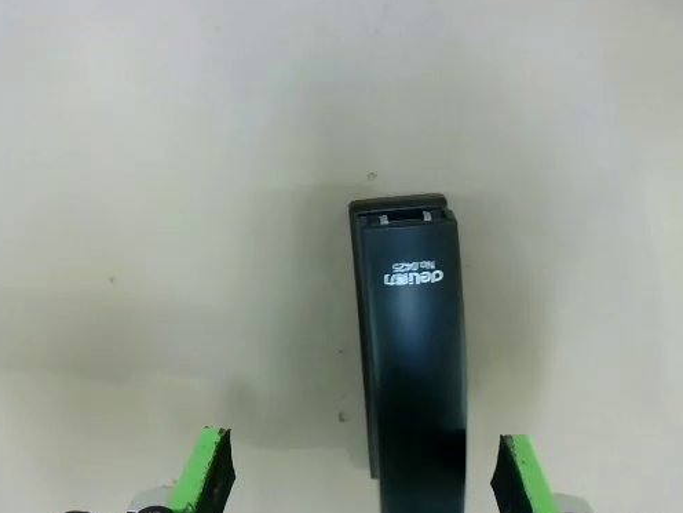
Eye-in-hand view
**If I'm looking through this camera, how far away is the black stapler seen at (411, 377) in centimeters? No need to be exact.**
13

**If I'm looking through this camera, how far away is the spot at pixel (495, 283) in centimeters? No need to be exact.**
17

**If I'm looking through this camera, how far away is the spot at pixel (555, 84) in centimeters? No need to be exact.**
15

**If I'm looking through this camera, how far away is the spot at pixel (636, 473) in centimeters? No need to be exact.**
19

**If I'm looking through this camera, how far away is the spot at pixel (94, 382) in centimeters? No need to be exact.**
19

